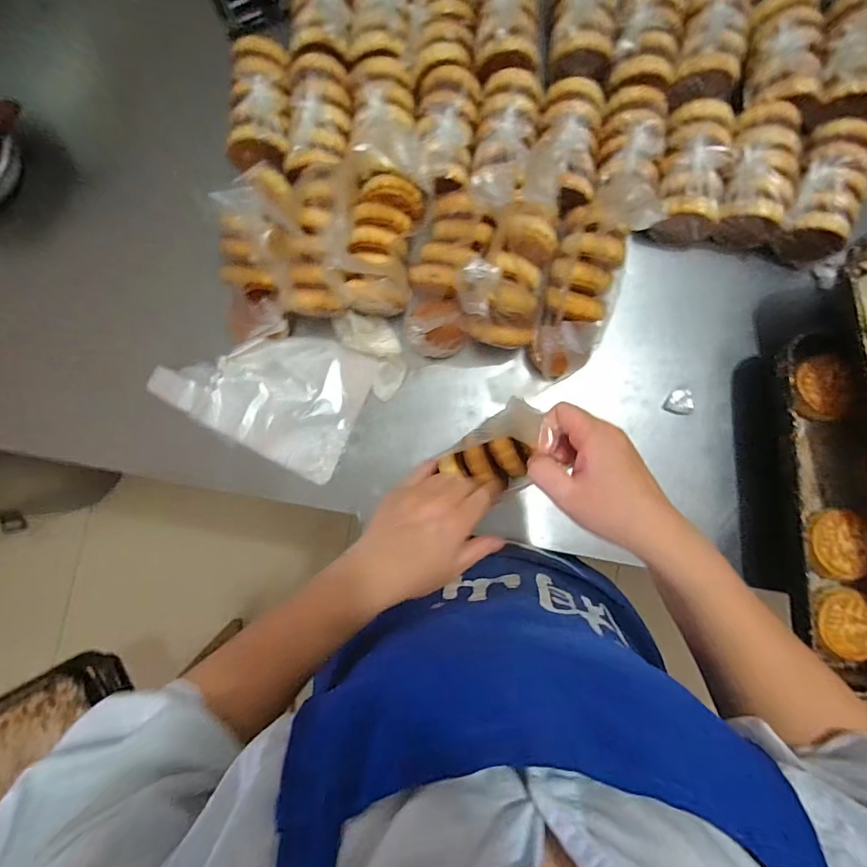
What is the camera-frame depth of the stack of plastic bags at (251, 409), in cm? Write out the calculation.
Edges: (154, 370), (338, 465)
Real size across the line of sight ≈ 27.8 cm
Size in the image = √((338 - 154)² + (465 - 370)²) = 207 px
Focal length ≈ 470 px
Distance from the camera = focal length × real size / size in the image = 470 × 27.8 / 207 = 63.1 cm
